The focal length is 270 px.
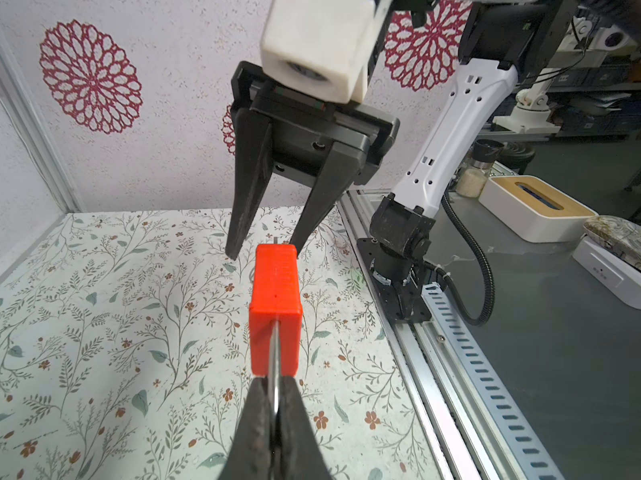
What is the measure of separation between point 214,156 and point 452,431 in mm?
673

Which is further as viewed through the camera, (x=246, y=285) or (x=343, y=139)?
(x=246, y=285)

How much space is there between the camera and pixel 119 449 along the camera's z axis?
28.0 centimetres

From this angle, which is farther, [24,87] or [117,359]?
[24,87]

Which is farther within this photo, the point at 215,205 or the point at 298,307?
the point at 215,205

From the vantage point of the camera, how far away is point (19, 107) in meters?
0.485

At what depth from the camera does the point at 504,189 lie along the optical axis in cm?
71.1

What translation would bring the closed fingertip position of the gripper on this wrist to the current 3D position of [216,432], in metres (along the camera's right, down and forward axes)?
(-0.109, 0.170, 0.219)

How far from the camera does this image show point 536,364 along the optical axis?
1.461 ft

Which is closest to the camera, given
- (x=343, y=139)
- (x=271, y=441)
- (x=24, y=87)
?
(x=271, y=441)

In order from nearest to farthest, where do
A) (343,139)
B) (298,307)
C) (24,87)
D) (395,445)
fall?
(298,307) → (343,139) → (395,445) → (24,87)

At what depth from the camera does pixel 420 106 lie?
701 mm

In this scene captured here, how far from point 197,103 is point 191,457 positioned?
0.627 m

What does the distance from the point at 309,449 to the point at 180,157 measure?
72.7 centimetres

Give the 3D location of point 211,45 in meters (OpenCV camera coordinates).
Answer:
(-0.232, -0.386, 0.533)

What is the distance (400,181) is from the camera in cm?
44.6

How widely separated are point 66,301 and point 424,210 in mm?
621

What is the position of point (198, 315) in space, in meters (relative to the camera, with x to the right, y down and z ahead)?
(-0.209, 0.119, 0.427)

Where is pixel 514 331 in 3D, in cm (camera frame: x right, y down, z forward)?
(29.4, 13.4, 48.4)

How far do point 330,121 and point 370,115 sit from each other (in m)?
0.024

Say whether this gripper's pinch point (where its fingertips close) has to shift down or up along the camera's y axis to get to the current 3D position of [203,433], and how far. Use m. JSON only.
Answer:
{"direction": "down", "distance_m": 0.170}

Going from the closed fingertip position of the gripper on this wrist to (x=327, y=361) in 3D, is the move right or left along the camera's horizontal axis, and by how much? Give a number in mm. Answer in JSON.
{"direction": "right", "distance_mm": 23}

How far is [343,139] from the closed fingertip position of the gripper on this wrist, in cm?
12.1

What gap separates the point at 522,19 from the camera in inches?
14.24

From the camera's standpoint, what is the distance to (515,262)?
24.24 inches

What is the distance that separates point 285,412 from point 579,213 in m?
0.790

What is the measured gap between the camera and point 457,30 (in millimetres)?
624
